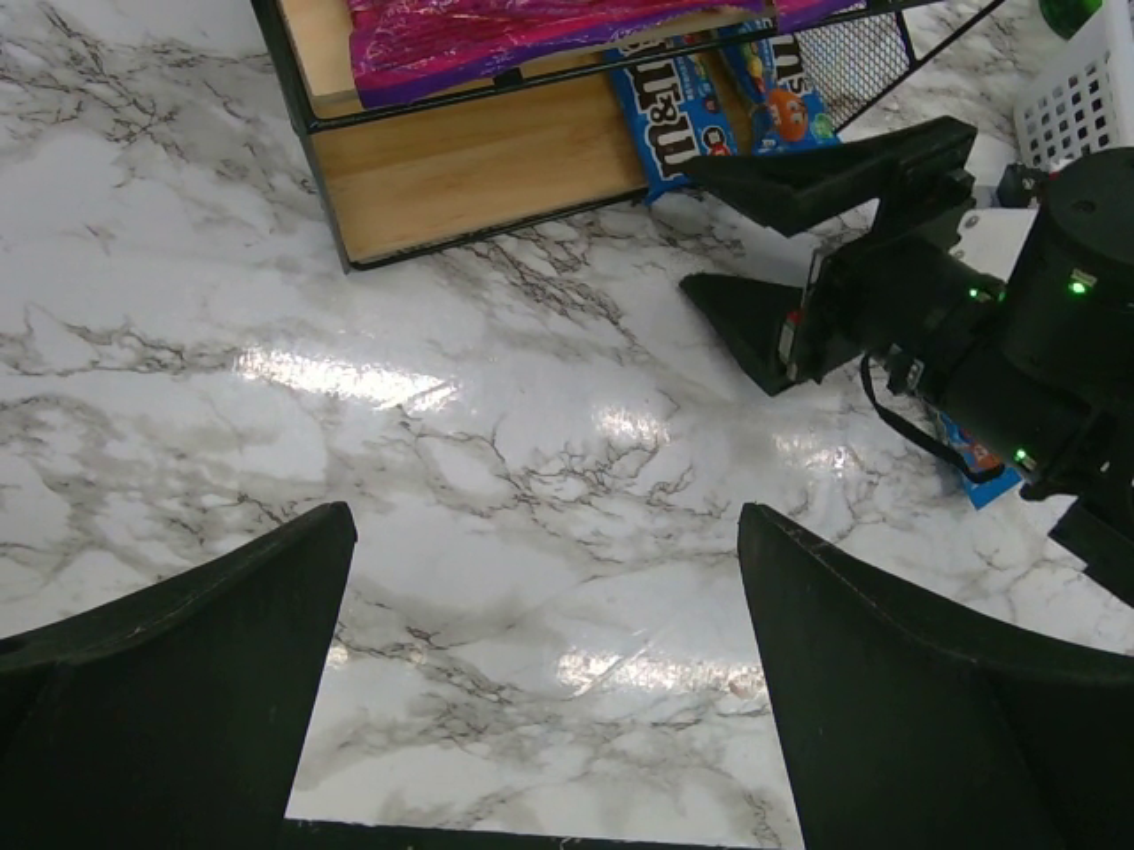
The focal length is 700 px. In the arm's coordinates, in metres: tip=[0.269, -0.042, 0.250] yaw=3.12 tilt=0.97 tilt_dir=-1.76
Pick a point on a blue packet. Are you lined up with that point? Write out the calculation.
Blue packet: pixel (667, 96)
Going straight down, the gripper lands at: (459, 500)
Error right in the picture ≈ 0.105 m
Error up in the picture ≈ 0.218 m
Picture right, in the arm's axes = (cos(yaw), sin(yaw)) = (cos(3.12), sin(3.12)) = (-1.000, 0.022)
Picture up, in the arm's axes = (-sin(yaw), cos(yaw)) = (-0.022, -1.000)
Move = error right * picture right + error up * picture up = 0.105 * (-1.000, 0.022) + 0.218 * (-0.022, -1.000) = (-0.110, -0.216) m
Target = tip + move = (0.269, -0.042) + (-0.110, -0.216) = (0.159, -0.258) m
Length of the move = sqrt((-0.110)^2 + (-0.216)^2) = 0.242 m
Lined up (within 0.02 m)? 0.242 >= 0.02, so no
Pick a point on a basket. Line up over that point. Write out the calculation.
Basket: pixel (1076, 107)
Going straight down, the gripper lands at: (459, 500)
Error right in the picture ≈ 0.349 m
Error up in the picture ≈ 0.229 m
Picture right, in the arm's axes = (cos(yaw), sin(yaw)) = (cos(3.12), sin(3.12)) = (-1.000, 0.022)
Picture up, in the arm's axes = (-sin(yaw), cos(yaw)) = (-0.022, -1.000)
Move = error right * picture right + error up * picture up = 0.349 * (-1.000, 0.022) + 0.229 * (-0.022, -1.000) = (-0.354, -0.221) m
Target = tip + move = (0.269, -0.042) + (-0.354, -0.221) = (-0.085, -0.263) m
Length of the move = sqrt((-0.354)^2 + (-0.221)^2) = 0.417 m
Lined up before the move (within 0.02 m)? 0.417 >= 0.02, so no
